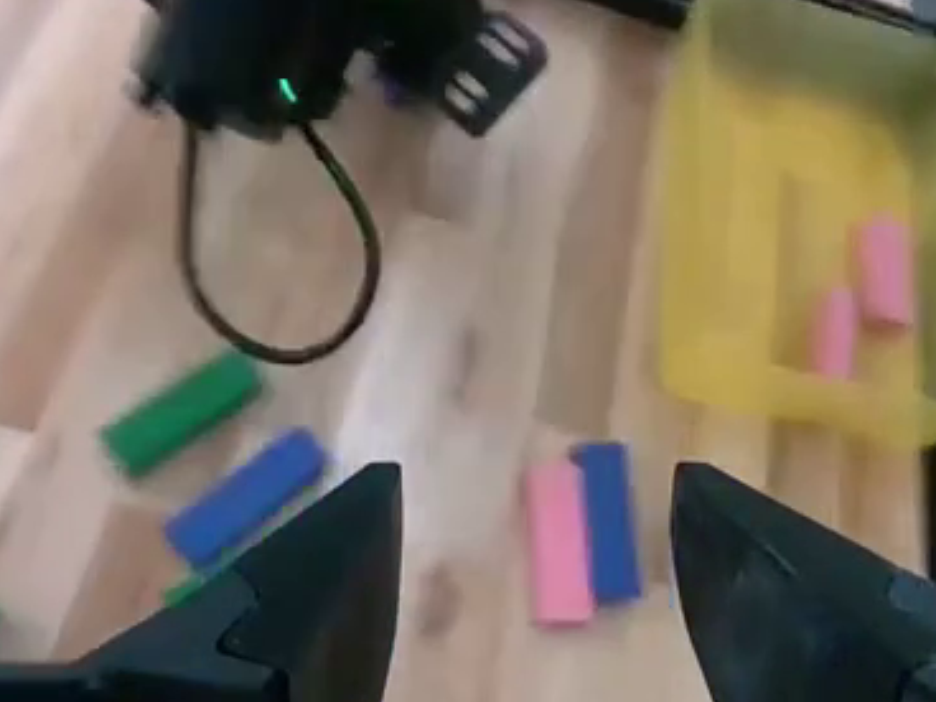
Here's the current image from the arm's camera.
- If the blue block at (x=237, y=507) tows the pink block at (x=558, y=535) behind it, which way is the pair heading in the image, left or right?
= left
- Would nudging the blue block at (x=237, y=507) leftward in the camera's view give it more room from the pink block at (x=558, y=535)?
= yes
